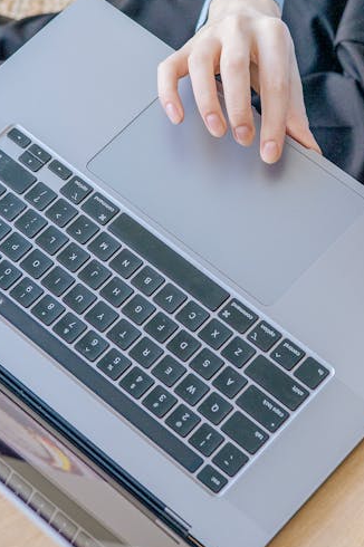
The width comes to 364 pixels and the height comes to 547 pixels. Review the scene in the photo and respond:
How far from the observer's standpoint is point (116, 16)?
78 cm

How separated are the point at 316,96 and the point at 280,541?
436mm

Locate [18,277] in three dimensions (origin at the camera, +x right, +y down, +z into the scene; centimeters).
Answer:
(-11, 0, 72)

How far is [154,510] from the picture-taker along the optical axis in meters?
0.66

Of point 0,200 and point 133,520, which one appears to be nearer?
point 133,520

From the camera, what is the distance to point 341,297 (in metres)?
0.69

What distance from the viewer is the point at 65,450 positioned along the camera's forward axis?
25.5 inches

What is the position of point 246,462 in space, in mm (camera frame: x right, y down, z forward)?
(38, 112, 659)

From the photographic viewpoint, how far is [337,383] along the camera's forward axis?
0.67m

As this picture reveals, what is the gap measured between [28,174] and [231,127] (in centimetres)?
14

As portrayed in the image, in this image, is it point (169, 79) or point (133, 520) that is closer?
point (133, 520)

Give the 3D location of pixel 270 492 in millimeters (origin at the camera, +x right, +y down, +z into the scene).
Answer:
(52, 128, 652)

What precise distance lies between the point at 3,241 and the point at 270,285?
0.59ft

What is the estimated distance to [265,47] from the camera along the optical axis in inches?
30.0

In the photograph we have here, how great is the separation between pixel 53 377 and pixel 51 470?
0.08m

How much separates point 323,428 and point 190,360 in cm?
9

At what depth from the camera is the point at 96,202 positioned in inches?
29.0

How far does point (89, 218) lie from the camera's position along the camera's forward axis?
73 cm

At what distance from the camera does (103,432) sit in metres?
0.68

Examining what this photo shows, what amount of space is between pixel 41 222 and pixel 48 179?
33 millimetres
